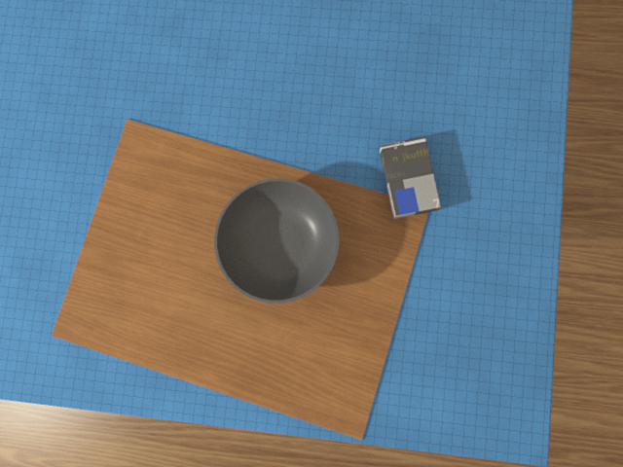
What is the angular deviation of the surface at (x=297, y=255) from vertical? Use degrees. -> Around 90 deg
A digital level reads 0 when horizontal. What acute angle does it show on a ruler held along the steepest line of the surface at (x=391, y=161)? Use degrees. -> Around 0 deg
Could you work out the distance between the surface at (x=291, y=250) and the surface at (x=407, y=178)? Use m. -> Around 0.145 m
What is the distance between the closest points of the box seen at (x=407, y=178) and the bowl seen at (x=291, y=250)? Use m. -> Around 0.065 m
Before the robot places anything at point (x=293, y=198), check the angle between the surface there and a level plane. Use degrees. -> Around 48 deg
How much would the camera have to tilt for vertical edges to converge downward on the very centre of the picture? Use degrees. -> Around 8 deg
